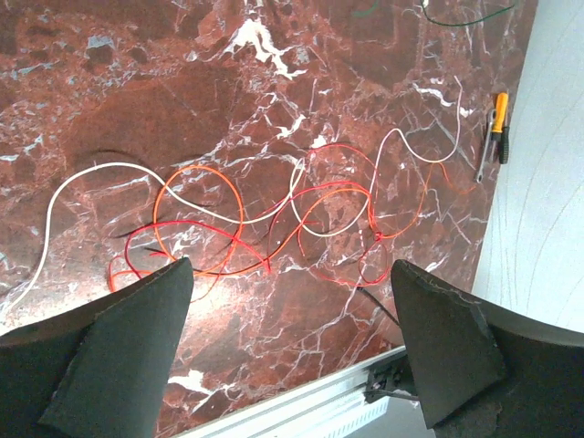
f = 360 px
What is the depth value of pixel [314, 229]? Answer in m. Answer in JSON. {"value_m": 0.435}
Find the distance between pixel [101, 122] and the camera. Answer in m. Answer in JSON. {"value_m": 0.268}
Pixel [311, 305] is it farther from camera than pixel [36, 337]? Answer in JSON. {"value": true}
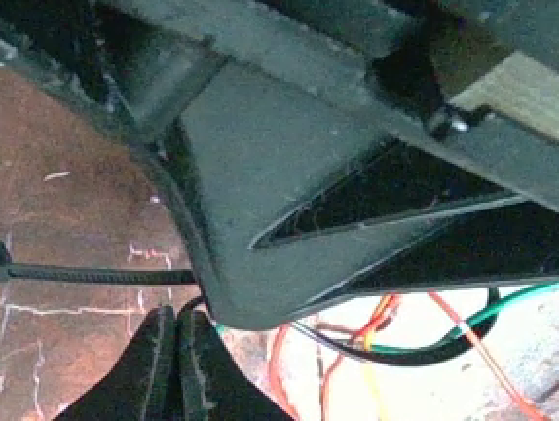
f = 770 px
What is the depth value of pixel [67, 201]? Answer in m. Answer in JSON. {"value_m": 0.174}
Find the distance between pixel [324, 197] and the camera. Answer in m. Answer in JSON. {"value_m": 0.106}
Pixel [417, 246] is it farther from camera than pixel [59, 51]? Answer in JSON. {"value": true}
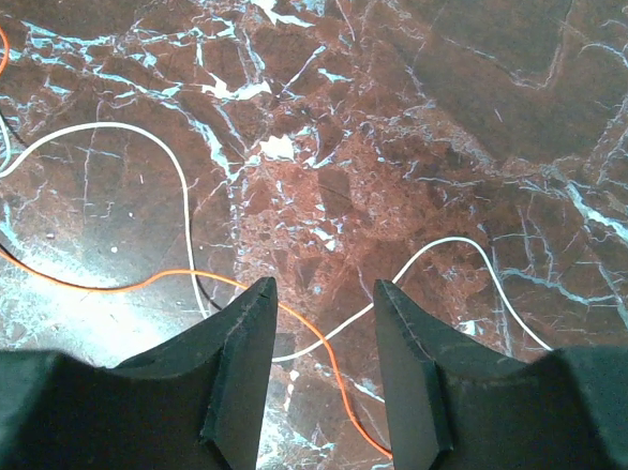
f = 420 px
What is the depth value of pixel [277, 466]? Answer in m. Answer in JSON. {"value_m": 0.279}
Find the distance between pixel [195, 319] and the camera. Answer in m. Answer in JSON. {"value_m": 0.273}
